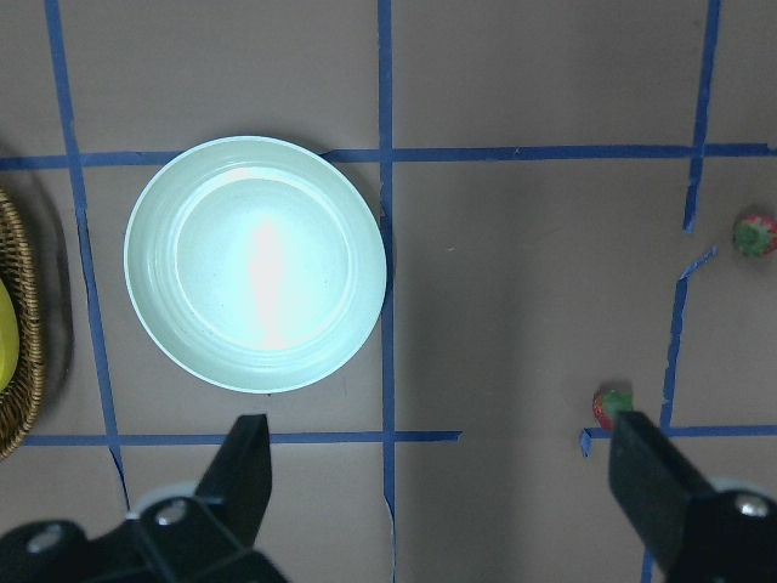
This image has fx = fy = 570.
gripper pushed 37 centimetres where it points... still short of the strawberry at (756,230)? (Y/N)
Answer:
N
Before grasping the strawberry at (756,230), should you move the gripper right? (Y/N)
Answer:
Y
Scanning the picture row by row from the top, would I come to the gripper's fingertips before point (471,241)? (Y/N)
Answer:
N.
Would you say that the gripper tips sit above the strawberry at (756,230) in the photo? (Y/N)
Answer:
N.
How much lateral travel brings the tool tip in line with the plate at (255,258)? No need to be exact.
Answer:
That's 13 centimetres to the left.
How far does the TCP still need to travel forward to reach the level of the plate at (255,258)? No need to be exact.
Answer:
29 centimetres ahead.
